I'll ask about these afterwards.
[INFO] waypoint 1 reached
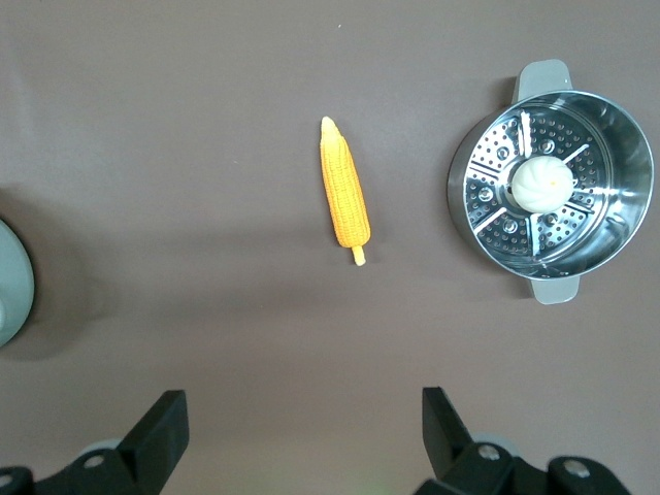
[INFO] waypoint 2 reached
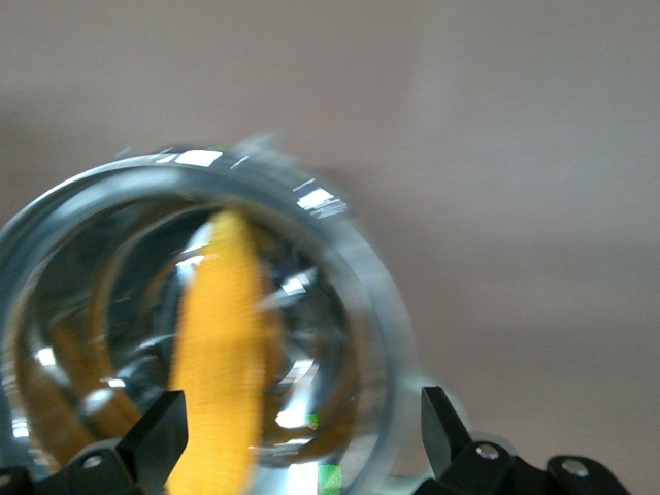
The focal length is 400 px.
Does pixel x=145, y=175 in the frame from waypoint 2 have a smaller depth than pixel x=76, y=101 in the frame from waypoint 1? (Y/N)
Y
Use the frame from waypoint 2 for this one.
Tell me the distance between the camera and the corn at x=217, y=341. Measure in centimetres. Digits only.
23.0
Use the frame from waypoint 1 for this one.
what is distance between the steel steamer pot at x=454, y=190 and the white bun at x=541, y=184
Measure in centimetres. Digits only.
11.7
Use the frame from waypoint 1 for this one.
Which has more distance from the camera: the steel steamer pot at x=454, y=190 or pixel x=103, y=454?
steel steamer pot at x=454, y=190
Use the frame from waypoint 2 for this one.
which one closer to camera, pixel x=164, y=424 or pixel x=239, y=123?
pixel x=164, y=424
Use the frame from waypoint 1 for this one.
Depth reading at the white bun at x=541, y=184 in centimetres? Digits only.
53.3
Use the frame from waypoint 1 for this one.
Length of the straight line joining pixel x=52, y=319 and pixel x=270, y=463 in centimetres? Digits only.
42.0
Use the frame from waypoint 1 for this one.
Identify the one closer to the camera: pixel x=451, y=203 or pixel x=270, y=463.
pixel x=451, y=203
